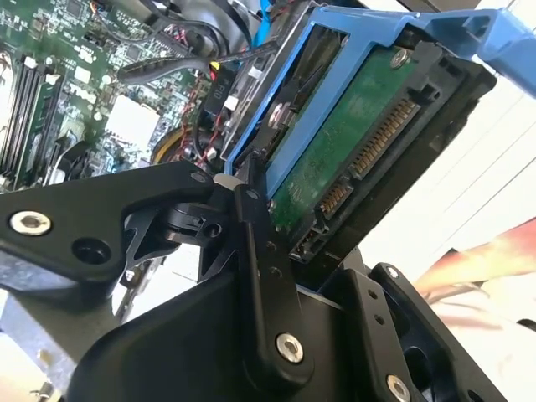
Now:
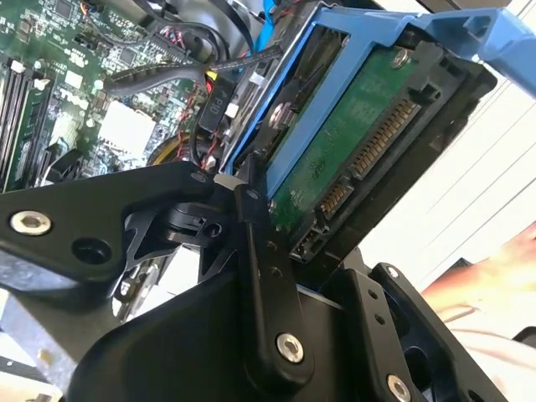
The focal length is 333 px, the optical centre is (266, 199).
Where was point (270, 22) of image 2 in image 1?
[267, 19]
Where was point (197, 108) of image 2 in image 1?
[199, 102]
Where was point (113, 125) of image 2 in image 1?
[119, 119]
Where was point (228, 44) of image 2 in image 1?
[228, 41]
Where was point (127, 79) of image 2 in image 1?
[137, 70]
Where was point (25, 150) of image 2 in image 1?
[36, 142]
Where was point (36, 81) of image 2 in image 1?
[47, 76]
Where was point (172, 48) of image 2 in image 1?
[176, 45]
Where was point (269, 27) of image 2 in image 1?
[266, 24]
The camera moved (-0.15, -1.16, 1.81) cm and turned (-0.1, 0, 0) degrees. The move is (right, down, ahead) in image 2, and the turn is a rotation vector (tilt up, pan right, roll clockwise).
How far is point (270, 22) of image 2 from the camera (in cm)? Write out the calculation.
Match in image 1: (267, 19)
Lens distortion: small
Without the rotation = (267, 19) rotated by (0.1, 0, 0) degrees = (267, 18)
Parallax in y = 18 - 22 = -4 px, too small to triangulate
Depth ≈ 21.2 cm
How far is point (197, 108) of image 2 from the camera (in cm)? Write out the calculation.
Match in image 1: (199, 102)
Lens distortion: small
Without the rotation = (199, 102) rotated by (0.1, 0, 0) degrees = (199, 101)
Parallax in y = 101 - 108 = -7 px, too small to triangulate
Depth ≈ 31.8 cm
